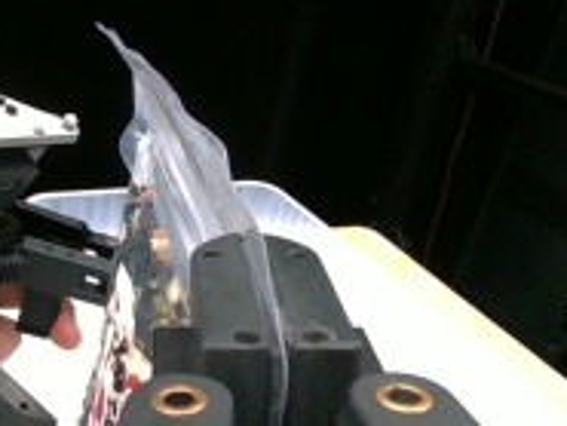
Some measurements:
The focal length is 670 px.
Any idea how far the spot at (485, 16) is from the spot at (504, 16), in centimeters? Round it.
around 4 centimeters
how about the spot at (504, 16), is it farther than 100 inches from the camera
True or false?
false
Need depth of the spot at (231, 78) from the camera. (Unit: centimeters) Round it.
around 144 centimeters
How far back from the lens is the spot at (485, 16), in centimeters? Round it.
around 159 centimeters
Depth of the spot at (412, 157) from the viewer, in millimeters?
around 1680 millimeters
